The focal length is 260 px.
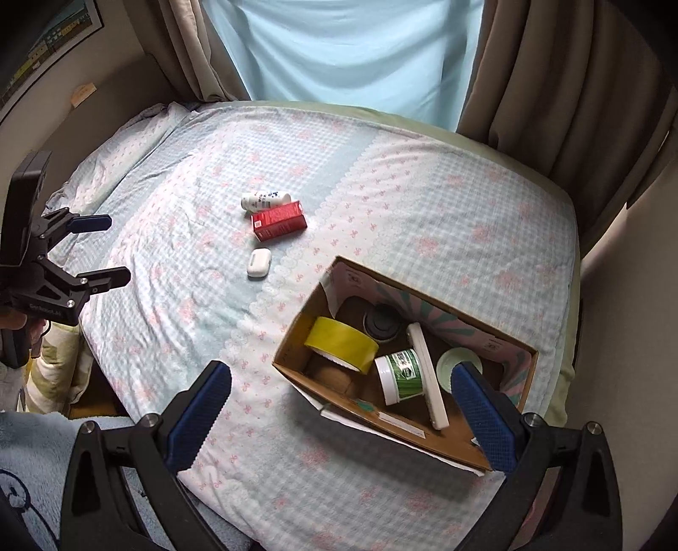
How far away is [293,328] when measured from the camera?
1.082 ft

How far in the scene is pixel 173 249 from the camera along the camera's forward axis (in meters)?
0.539

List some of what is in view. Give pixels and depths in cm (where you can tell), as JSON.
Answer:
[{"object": "cardboard box", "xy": [297, 373]}, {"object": "dark round jar", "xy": [382, 324], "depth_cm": 36.6}, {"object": "white bar", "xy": [428, 373], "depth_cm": 31.9}, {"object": "yellow tape roll", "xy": [341, 344], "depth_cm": 31.9}, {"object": "green-labelled white jar", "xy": [401, 375], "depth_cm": 31.4}, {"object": "pale green lid", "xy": [451, 365]}]

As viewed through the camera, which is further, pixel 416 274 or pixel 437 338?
pixel 416 274

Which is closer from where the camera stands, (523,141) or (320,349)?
(320,349)

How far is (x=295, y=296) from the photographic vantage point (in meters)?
0.458

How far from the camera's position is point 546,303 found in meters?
0.381

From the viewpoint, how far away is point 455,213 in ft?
1.591

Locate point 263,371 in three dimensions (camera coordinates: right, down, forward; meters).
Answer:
(-0.127, 0.135, 0.405)

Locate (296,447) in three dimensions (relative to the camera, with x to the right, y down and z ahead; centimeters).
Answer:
(-6.6, 24.0, 34.2)

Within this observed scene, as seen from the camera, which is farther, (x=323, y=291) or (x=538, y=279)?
(x=538, y=279)

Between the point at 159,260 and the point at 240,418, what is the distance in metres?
0.433

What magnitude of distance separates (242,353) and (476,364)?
0.377 metres

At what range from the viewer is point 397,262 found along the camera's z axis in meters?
0.454

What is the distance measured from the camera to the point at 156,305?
0.473 meters

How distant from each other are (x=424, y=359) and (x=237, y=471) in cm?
35.0

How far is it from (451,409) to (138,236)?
861 millimetres

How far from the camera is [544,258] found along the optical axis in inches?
16.51
